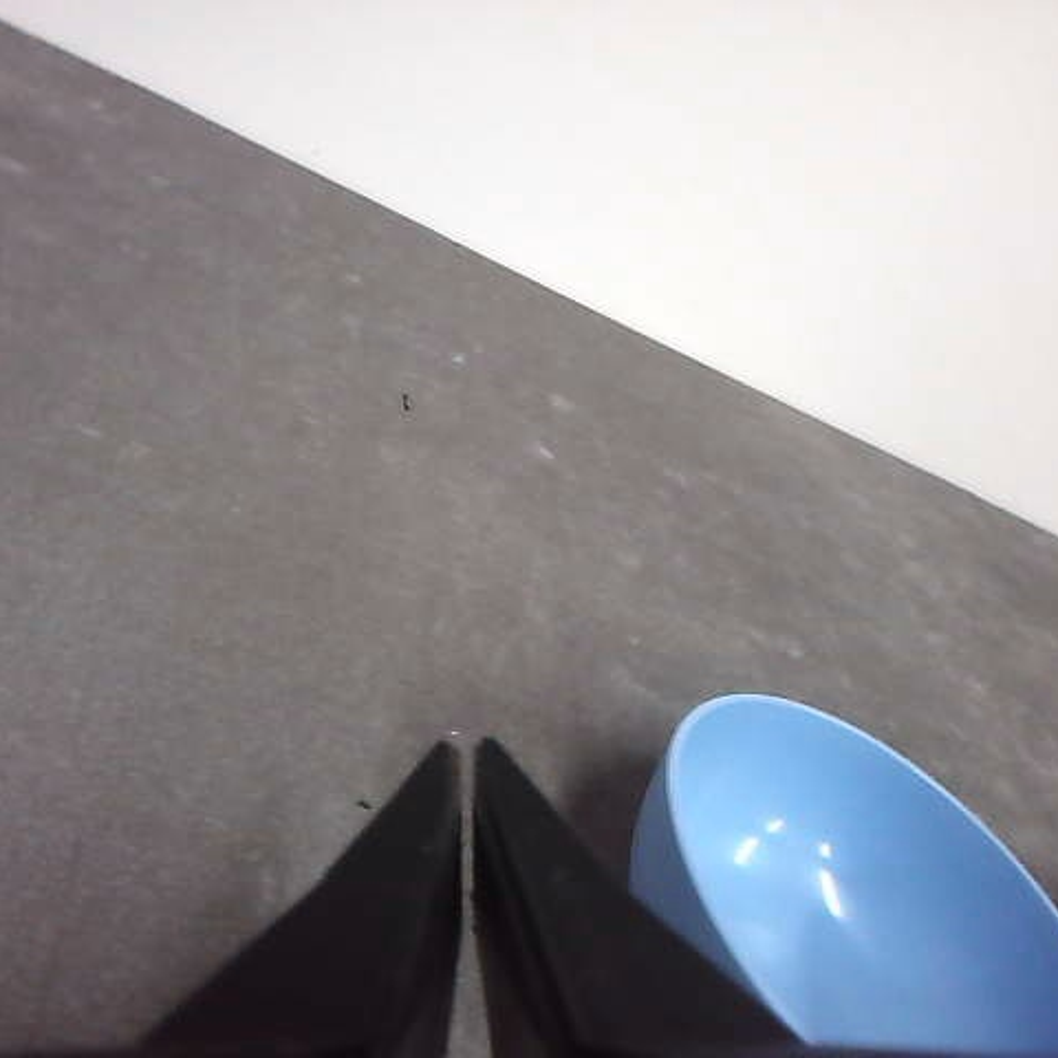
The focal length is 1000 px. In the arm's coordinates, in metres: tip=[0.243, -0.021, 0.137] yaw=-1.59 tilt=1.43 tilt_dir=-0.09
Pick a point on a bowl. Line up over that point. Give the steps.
Bowl: pixel (871, 884)
Where the gripper would land: below the picture
Gap right in the picture ~ 0.180 m
Gap up in the picture ~ 0.122 m
Picture right, in the arm's axes = (cos(yaw), sin(yaw)) = (cos(-1.59), sin(-1.59)) = (-0.019, -1.000)
Picture up, in the arm's axes = (-sin(yaw), cos(yaw)) = (1.000, -0.019)
Move = gap right * picture right + gap up * picture up = 0.180 * (-0.019, -1.000) + 0.122 * (1.000, -0.019) = (0.119, -0.182) m
Goal = tip + move = (0.243, -0.021) + (0.119, -0.182) = (0.362, -0.203) m
Length of the move = sqrt(0.119**2 + (-0.182)**2) = 0.217 m
Lined up before moving (within 0.02 m)? 0.217 >= 0.02, so no
